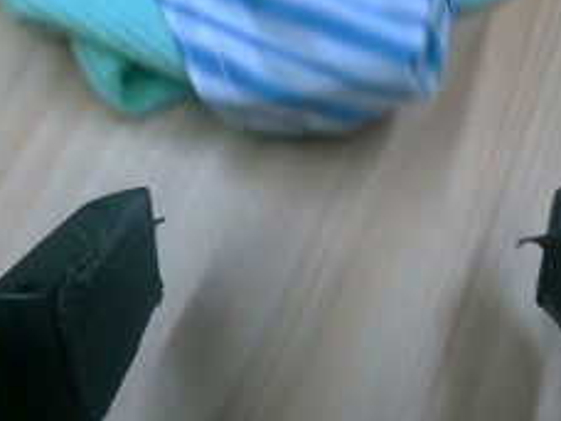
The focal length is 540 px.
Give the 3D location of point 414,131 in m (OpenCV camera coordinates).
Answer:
(0.032, -0.019, 0.127)

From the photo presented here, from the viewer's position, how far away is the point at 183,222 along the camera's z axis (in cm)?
12.1

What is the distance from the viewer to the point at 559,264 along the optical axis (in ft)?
0.293

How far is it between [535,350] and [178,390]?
7.3 centimetres

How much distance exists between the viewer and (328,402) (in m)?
0.104

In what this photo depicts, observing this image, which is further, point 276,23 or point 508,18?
point 508,18

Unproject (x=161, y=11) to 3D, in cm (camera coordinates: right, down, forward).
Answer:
(-2.5, -4.2, 11.6)

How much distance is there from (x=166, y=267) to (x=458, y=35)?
94 millimetres

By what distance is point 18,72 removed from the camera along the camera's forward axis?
141 millimetres

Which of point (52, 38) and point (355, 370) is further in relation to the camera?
point (52, 38)

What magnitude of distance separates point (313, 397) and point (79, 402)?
49 millimetres

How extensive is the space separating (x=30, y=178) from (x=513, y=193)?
11.2 cm

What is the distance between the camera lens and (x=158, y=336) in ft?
0.366

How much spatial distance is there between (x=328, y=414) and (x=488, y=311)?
0.130 ft

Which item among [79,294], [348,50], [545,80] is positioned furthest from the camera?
[545,80]

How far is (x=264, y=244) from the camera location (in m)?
0.118

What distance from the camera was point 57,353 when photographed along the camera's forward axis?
68 mm

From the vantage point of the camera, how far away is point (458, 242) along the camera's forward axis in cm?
11.6

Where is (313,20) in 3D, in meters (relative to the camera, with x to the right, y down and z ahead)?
(0.007, -0.037, 0.105)

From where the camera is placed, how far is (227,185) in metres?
0.124

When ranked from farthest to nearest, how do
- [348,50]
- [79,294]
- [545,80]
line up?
[545,80] > [348,50] > [79,294]

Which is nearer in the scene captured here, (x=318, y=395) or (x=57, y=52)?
(x=318, y=395)

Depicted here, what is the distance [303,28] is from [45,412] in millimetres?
79
